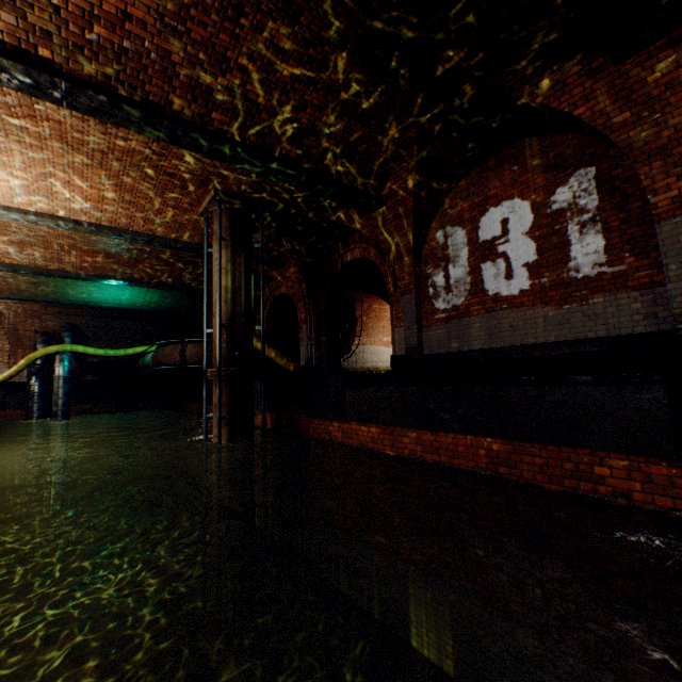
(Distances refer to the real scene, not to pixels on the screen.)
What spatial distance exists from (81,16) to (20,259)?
1053cm

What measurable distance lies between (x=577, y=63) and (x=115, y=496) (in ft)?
72.2

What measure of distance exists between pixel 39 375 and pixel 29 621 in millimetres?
12368

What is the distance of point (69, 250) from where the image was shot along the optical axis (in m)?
11.3

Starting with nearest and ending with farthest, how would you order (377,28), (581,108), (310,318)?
(377,28) → (581,108) → (310,318)

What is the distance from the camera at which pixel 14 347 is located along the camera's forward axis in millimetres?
18547

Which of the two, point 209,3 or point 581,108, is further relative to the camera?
point 581,108

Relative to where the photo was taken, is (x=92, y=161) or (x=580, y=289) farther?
(x=92, y=161)

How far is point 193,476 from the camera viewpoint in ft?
54.0

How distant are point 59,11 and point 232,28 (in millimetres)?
1969

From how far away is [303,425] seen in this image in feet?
29.7

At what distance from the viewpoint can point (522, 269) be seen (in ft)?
21.8

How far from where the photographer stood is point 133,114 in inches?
204

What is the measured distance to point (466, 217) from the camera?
7.69 m

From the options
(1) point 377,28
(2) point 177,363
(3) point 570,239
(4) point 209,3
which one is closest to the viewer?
(4) point 209,3

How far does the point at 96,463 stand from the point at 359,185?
1999cm

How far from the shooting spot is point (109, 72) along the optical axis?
471cm

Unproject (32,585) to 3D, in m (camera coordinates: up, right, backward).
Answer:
(-7.01, -8.84, -9.77)

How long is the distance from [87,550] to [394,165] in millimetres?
15177

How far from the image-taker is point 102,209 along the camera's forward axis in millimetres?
8453

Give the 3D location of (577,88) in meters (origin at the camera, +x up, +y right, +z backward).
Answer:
(3.73, 3.49, -5.05)

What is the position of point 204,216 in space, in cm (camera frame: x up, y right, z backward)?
(334, -369, -918)

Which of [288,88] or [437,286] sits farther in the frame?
[437,286]
